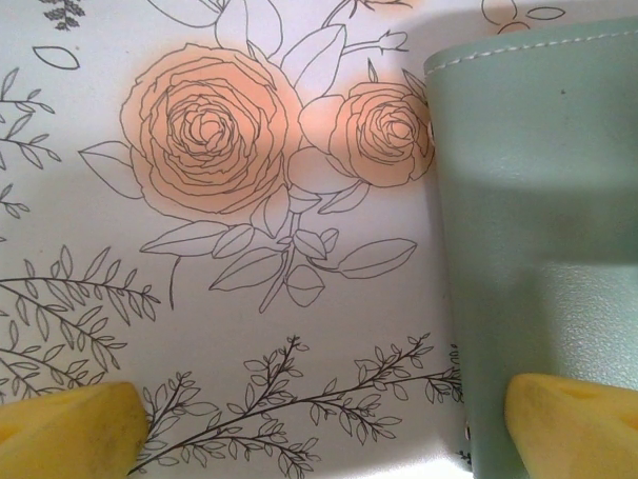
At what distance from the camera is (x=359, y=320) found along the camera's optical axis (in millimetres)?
100

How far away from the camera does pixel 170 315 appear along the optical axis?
0.306 feet

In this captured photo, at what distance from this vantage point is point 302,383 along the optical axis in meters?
0.098

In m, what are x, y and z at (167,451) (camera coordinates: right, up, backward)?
(-0.035, -0.048, -0.093)

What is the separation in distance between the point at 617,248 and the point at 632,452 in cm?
4.4

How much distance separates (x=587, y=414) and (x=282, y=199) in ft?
0.239

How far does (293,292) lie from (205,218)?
2.6 cm

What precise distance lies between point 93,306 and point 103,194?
0.025 m

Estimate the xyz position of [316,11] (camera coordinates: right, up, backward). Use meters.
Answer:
(-0.001, 0.054, -0.097)

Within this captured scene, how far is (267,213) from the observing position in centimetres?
9.6

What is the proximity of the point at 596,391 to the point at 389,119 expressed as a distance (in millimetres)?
72

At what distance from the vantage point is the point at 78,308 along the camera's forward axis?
9.0 centimetres

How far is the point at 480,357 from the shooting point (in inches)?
3.61

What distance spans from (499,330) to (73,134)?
0.337 ft

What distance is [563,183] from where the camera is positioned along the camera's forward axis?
0.085 metres

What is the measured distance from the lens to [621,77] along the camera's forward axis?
0.084 m

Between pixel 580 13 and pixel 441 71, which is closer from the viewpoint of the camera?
pixel 441 71

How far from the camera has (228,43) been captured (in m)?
0.094

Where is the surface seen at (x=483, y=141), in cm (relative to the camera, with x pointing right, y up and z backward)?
(3.5, 2.1, -8.5)
